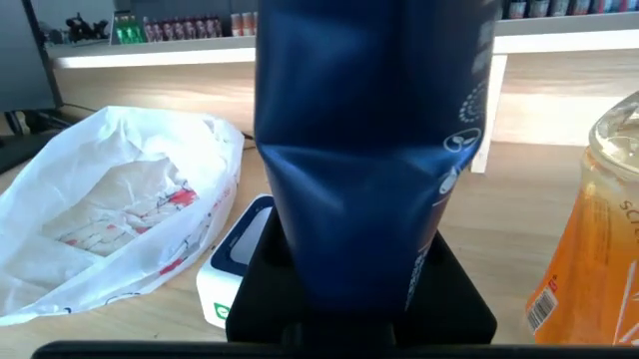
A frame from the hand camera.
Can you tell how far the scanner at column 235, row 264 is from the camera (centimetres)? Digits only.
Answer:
26.3
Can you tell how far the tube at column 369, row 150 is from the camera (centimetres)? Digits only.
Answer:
5.0
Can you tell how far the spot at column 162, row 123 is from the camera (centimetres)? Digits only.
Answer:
49.5
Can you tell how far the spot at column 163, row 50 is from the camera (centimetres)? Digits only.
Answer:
53.3
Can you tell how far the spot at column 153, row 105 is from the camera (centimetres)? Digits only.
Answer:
70.7
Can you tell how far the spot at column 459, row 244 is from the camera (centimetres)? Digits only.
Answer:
34.5
